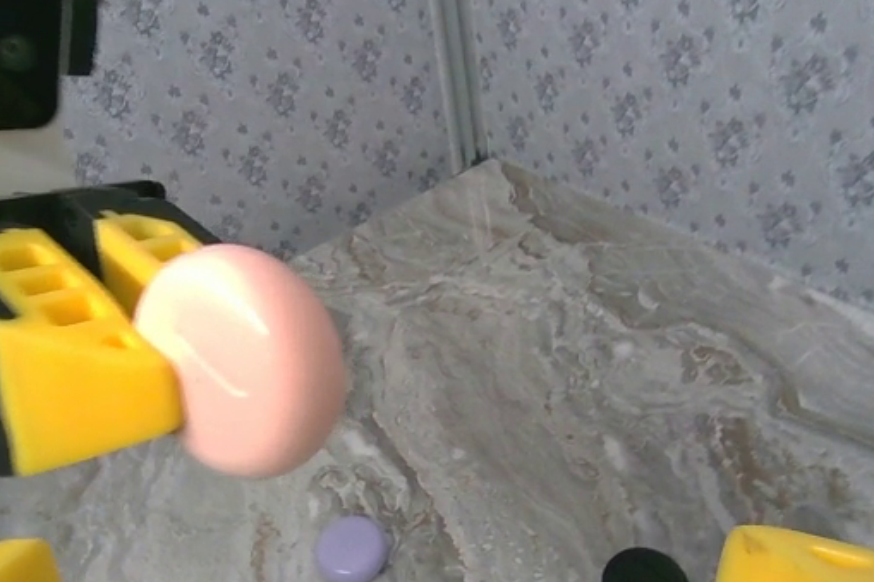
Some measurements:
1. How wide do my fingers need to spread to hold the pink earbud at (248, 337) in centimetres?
The span of the pink earbud at (248, 337) from edge to edge is 3.3 cm.
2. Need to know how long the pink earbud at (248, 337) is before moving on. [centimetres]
The longest measurement of the pink earbud at (248, 337) is around 4.6 cm.
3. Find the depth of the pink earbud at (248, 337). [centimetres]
The pink earbud at (248, 337) appears at a camera distance of 12.3 cm.
